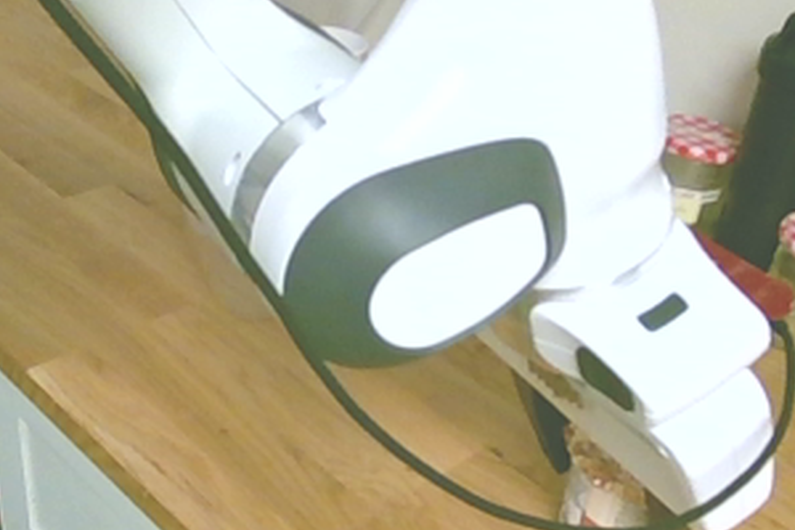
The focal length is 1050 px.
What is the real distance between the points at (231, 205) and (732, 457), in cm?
22.7
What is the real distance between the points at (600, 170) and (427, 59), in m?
0.08
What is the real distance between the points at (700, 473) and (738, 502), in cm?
3.3
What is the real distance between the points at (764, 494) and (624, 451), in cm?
6.4
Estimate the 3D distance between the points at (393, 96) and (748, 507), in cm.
24.0
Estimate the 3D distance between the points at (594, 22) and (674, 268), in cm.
12.4
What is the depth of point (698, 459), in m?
0.42
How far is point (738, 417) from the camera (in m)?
0.42
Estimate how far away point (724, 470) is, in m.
0.43
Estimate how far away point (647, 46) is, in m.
0.36
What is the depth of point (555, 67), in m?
0.35
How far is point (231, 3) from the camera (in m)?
0.41
